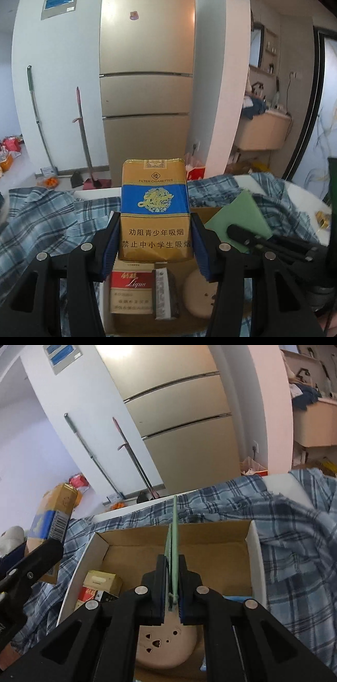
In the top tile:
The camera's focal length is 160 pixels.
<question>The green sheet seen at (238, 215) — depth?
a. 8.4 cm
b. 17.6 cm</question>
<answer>b</answer>
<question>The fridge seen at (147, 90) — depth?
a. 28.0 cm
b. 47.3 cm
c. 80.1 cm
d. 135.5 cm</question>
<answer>c</answer>
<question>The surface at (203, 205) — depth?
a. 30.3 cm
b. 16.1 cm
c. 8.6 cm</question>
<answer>a</answer>
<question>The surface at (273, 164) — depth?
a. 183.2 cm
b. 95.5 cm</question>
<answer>a</answer>
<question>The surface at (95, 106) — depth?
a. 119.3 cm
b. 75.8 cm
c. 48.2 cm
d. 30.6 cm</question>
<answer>a</answer>
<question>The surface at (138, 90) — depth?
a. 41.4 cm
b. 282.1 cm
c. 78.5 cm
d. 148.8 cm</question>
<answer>c</answer>
